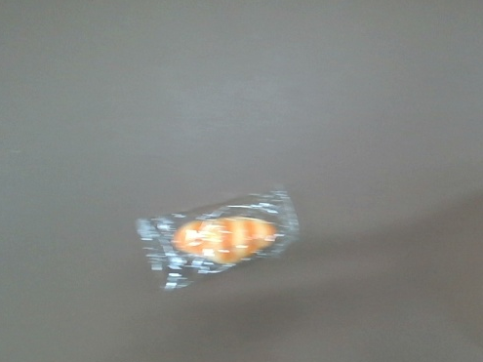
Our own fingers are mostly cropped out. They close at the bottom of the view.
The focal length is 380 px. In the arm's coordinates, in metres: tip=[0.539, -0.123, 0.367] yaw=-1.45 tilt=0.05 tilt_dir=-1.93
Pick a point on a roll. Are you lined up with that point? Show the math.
Roll: pixel (218, 238)
Where the gripper would land: (254, 223)
Offset right in the picture ≈ -0.046 m
Offset up in the picture ≈ -0.018 m
Picture right, in the arm's axes = (cos(yaw), sin(yaw)) = (cos(-1.45), sin(-1.45)) = (0.121, -0.993)
Picture up, in the arm's axes = (-sin(yaw), cos(yaw)) = (0.993, 0.121)
Move = offset right × picture right + offset up × picture up = -0.046 × (0.121, -0.993) + (-0.018) × (0.993, 0.121) = (-0.023, 0.043) m
Goal = tip + move = (0.539, -0.123) + (-0.023, 0.043) = (0.516, -0.080) m
Length of the move = √((-0.023)² + 0.043²) = 0.049 m
Lined up (within 0.02 m)? 0.049 ≥ 0.02, so no
